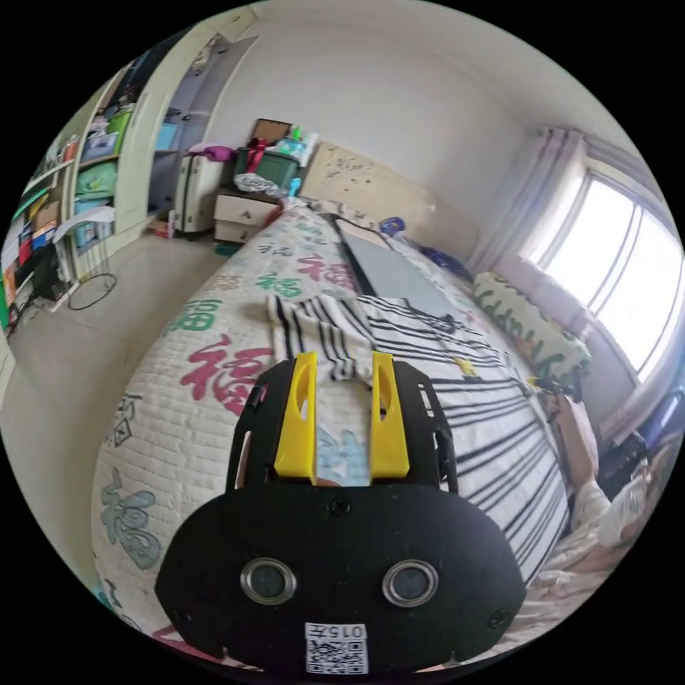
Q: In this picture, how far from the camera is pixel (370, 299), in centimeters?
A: 54.7 centimeters or so.
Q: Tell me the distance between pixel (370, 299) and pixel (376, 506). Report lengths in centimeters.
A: Around 53.6 centimeters.
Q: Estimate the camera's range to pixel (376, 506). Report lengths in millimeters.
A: Around 45 millimeters.
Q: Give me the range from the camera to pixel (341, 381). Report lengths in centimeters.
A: Its depth is about 33.1 centimeters.
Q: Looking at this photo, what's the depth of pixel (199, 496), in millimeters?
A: I'd say 133 millimeters.
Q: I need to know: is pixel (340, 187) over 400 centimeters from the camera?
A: no
